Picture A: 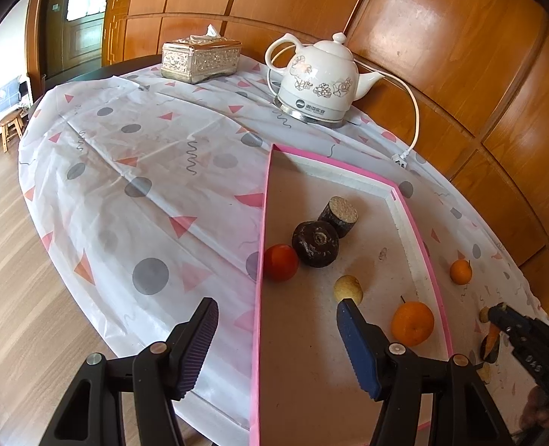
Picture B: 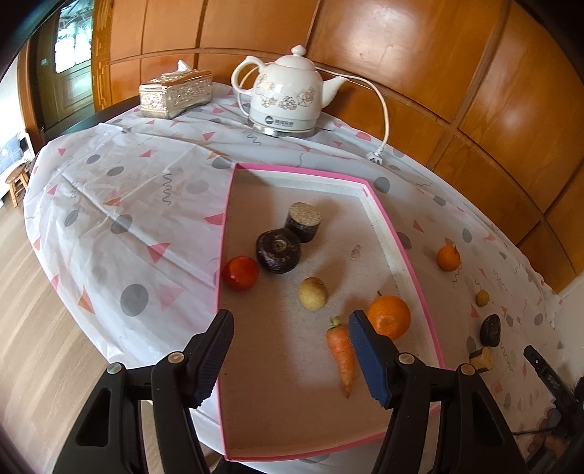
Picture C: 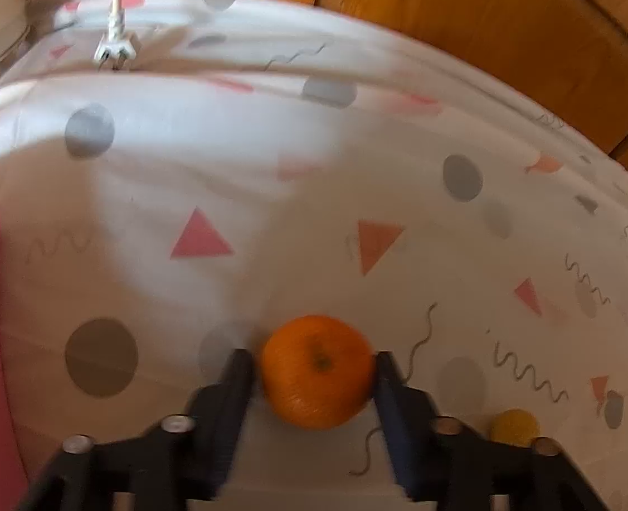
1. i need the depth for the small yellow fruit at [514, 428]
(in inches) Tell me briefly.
Roughly 4.6 inches.
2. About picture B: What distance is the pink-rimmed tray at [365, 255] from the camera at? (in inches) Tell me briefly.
Around 9.7 inches.
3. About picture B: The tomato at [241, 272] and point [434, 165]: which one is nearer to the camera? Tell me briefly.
Closer: the tomato at [241, 272]
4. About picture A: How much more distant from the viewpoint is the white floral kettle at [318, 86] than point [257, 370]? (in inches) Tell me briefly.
By about 9.7 inches.
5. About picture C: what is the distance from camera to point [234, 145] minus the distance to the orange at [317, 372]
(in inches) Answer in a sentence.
It's 2.6 inches deeper.
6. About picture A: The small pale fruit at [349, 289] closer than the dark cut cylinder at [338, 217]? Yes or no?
Yes.
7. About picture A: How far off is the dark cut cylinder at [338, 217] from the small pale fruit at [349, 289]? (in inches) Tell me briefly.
Somewhere around 2.8 inches.
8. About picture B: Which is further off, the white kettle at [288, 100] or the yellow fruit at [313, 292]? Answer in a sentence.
The white kettle is the farther one.
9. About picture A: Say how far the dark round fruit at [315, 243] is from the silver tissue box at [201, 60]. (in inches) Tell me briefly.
18.3 inches
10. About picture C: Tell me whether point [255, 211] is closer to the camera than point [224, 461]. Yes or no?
No.
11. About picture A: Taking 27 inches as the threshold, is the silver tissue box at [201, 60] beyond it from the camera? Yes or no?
No.
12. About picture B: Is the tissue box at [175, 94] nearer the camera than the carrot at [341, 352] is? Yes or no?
No.
